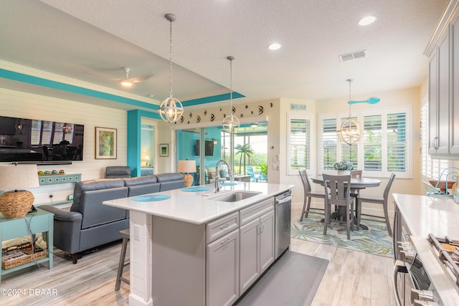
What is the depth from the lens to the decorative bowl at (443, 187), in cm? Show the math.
Edges: (429, 181), (454, 183)
Actual size across the view ~ 29.8 cm
Apparent size = sqrt((454 - 429)**2 + (183 - 181)**2) = 25 px
Focal length ~ 230 px
Distance = focal length * actual size / apparent size = 230 * 29.8 / 25 = 274.2 cm
